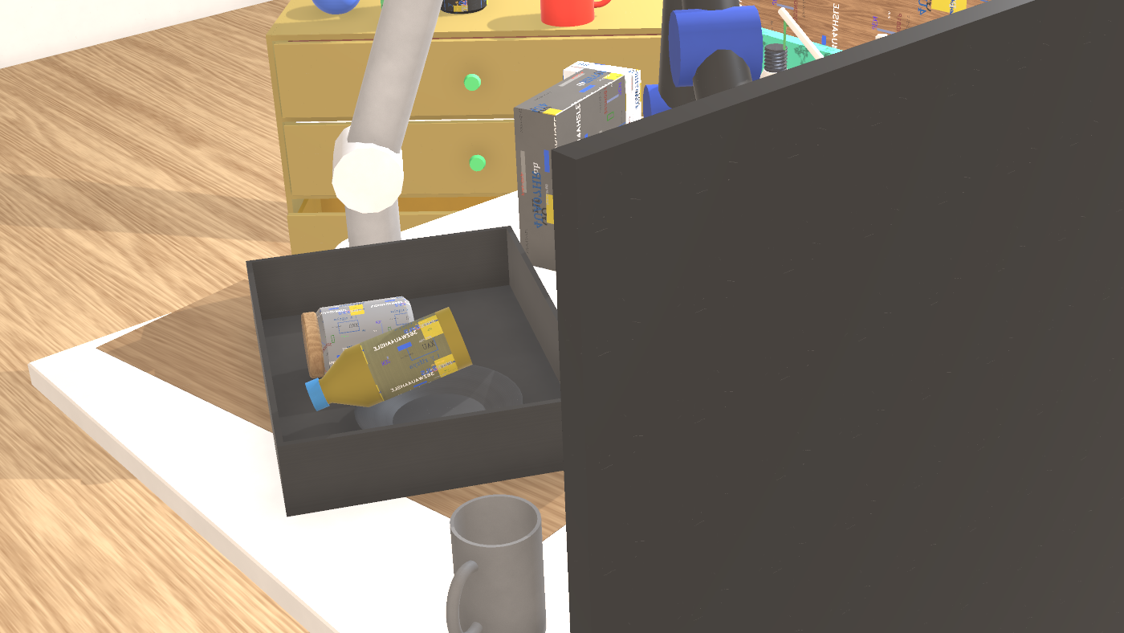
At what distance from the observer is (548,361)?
1.636 meters

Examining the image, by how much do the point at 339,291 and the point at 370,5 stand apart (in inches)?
40.92

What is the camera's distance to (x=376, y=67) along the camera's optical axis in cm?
170.6

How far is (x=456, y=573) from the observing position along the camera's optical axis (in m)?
1.172

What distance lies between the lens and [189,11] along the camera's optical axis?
16.682ft

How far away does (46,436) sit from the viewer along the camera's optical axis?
2797mm

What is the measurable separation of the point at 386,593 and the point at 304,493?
0.148 metres

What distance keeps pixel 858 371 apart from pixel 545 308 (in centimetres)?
63.2

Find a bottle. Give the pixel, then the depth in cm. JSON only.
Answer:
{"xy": [392, 363], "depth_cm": 149.6}

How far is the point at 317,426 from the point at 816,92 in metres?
0.787

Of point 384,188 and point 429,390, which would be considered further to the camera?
point 384,188

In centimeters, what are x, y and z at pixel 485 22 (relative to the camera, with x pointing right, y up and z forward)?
(-12.6, 48.3, 254.6)

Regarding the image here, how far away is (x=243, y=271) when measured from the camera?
3.382 meters

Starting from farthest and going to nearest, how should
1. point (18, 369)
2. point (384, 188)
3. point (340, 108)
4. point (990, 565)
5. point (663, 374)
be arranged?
point (18, 369), point (340, 108), point (384, 188), point (990, 565), point (663, 374)

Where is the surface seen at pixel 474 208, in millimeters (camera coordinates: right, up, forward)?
(-114, 140, 2012)

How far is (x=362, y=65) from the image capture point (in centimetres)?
252.6

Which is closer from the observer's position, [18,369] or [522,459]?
[522,459]

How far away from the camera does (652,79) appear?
8.243ft
